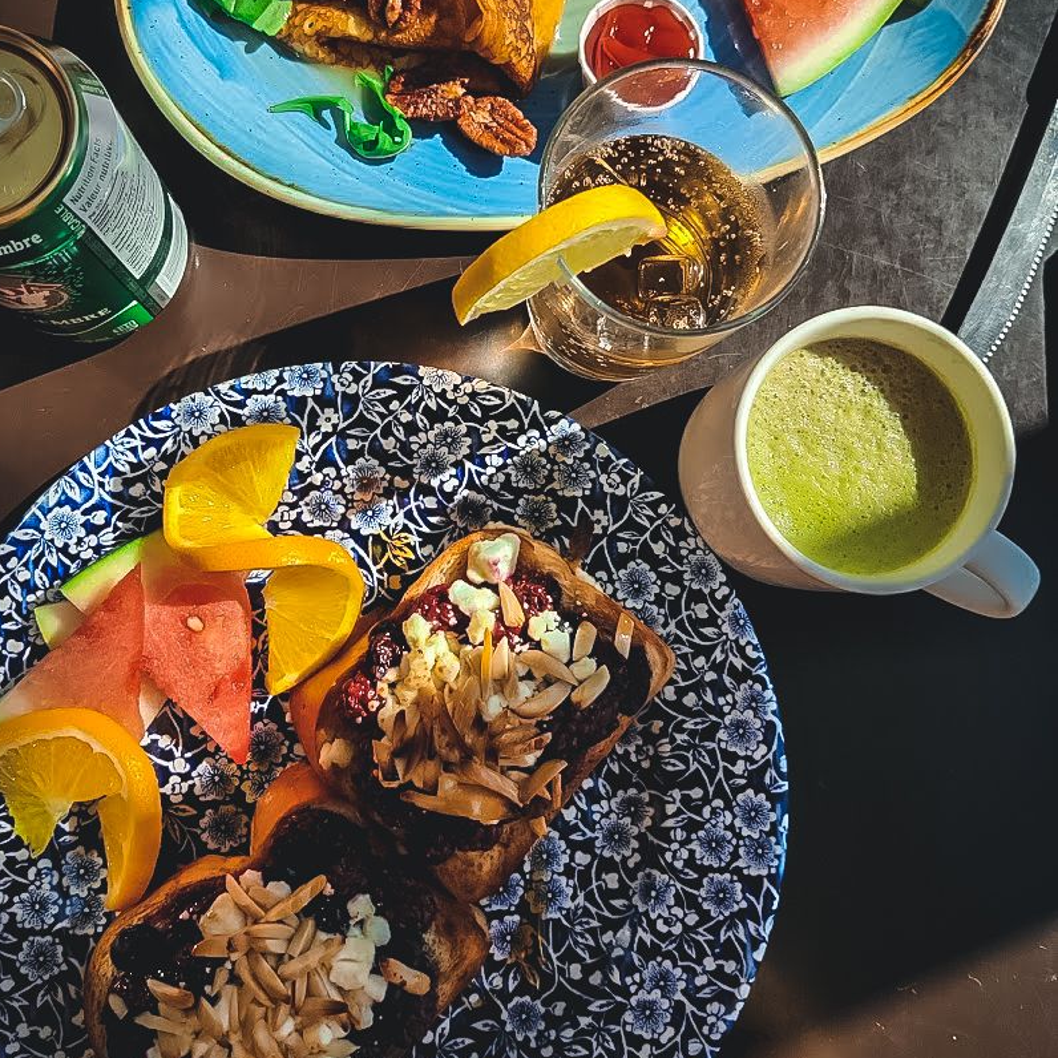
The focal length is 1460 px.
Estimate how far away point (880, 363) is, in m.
0.424
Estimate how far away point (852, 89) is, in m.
0.481
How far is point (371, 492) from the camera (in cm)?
44.5
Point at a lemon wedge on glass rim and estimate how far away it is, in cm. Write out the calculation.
Location: (556, 247)
Edges: (453, 299), (649, 200)
Apparent span = √((649 - 453)² + (299 - 200)²) = 220 px
Physical span ≈ 5.9 cm
Depth = focal length × physical span / apparent span = 1460 × 5.9 / 220 = 39.2 cm
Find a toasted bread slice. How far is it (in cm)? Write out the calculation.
Location: (465, 811)
Edges: (358, 804), (626, 612)
Apparent span = √((626 - 358)² + (804 - 612)²) = 330 px
Physical span ≈ 9.3 cm
Depth = focal length × physical span / apparent span = 1460 × 9.3 / 330 = 41.1 cm
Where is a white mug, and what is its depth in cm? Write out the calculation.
Location: (776, 557)
Edges: (685, 431), (1001, 511)
Apparent span = √((1001 - 685)² + (511 - 431)²) = 326 px
Physical span ≈ 9.2 cm
Depth = focal length × physical span / apparent span = 1460 × 9.2 / 326 = 41.2 cm
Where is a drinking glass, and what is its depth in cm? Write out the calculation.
Location: (748, 162)
Edges: (581, 374), (748, 80)
Apparent span = √((748 - 581)² + (374 - 80)²) = 338 px
Physical span ≈ 10.2 cm
Depth = focal length × physical span / apparent span = 1460 × 10.2 / 338 = 44.1 cm
